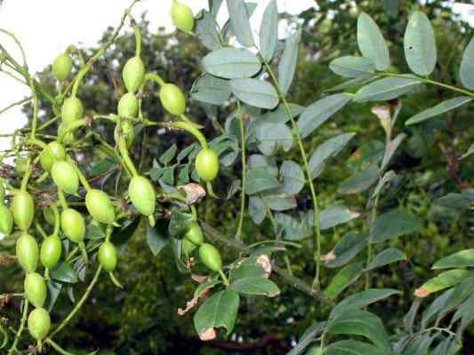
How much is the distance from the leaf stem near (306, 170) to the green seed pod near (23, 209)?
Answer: 141 mm
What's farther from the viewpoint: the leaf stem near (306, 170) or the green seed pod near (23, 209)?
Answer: The leaf stem
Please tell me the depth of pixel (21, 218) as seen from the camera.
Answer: 385 mm
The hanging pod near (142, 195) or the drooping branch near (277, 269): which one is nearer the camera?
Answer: The hanging pod
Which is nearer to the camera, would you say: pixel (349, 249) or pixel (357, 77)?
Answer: Pixel (357, 77)
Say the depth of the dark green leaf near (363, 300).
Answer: 410 mm
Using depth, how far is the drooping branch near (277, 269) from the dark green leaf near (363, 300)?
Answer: 42 mm
